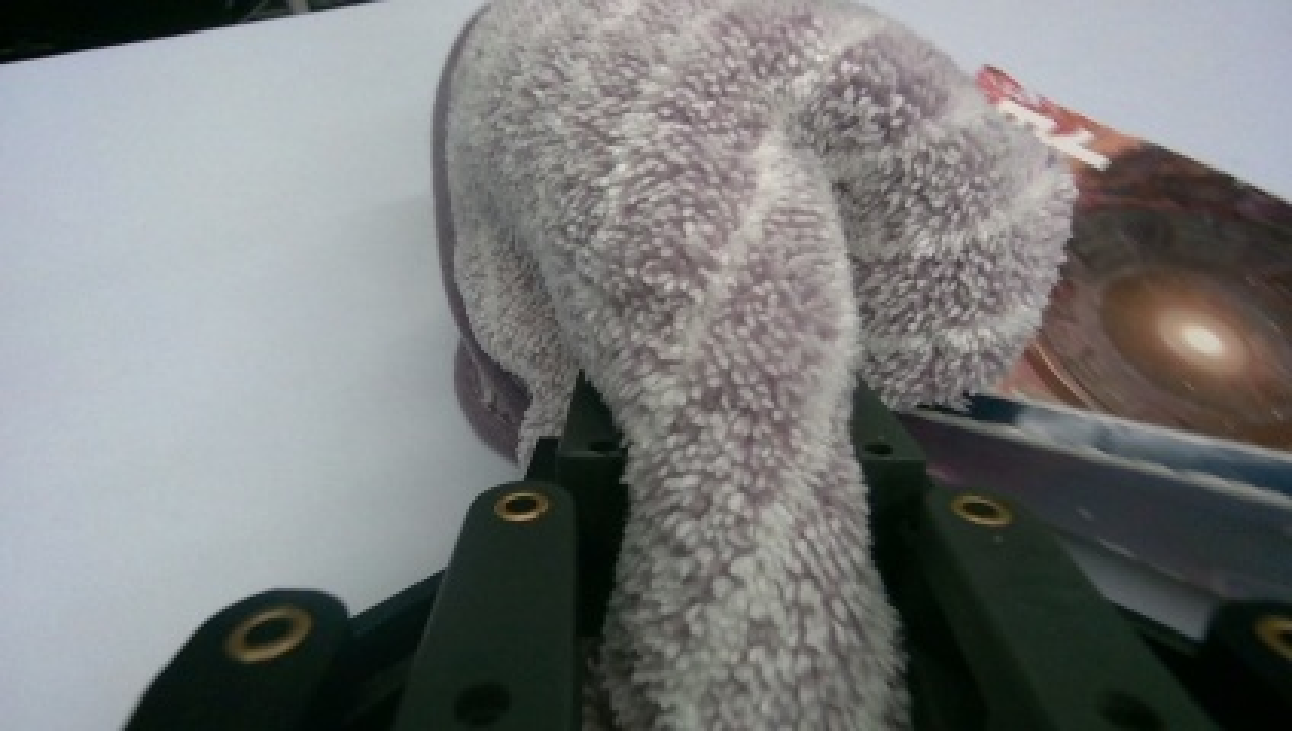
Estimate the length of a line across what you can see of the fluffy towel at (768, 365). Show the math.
Physical span ≈ 7.5 cm
Endpoints: (504, 365), (1007, 365)
Span in the image = 1007 - 504 = 503 px
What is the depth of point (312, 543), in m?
0.13
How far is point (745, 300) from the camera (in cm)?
7.4
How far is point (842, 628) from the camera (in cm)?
6.6
